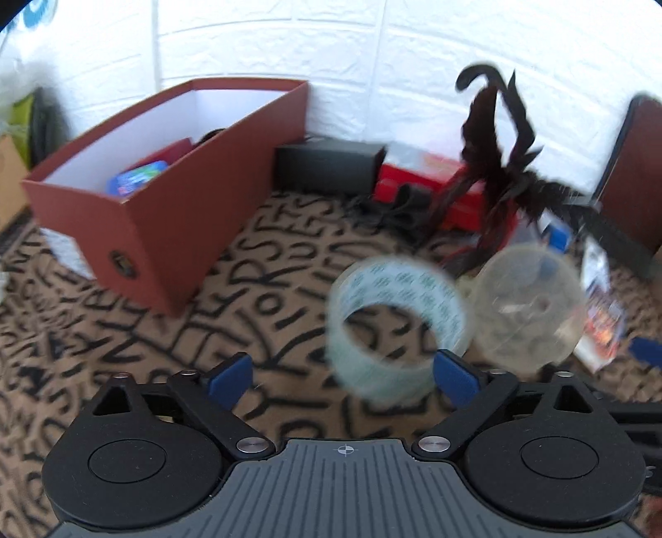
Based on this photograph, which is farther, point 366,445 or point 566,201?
point 566,201

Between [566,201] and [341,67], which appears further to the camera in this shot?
[341,67]

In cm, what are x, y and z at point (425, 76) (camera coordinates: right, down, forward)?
(9.2, -22.8, 28.3)

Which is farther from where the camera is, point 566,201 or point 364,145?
point 364,145

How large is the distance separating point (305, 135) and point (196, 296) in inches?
9.97

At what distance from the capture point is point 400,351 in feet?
0.685

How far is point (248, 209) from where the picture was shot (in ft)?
0.919

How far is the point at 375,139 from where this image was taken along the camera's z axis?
355 mm

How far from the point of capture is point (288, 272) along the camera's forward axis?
9.75 inches

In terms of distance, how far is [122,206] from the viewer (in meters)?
0.130

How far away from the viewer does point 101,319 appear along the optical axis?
192mm

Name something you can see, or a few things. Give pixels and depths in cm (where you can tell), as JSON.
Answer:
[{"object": "clear tape roll", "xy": [397, 323]}, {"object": "translucent funnel", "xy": [530, 306], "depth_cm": 19.6}, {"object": "brown shoebox", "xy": [166, 199], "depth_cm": 15.7}]

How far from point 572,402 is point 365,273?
150mm

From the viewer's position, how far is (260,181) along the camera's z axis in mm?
285

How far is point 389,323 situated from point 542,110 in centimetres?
30.5

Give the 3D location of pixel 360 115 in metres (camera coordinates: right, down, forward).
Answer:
(0.021, -0.199, 0.337)

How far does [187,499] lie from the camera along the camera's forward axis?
0.132ft

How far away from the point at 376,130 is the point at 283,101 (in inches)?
5.10
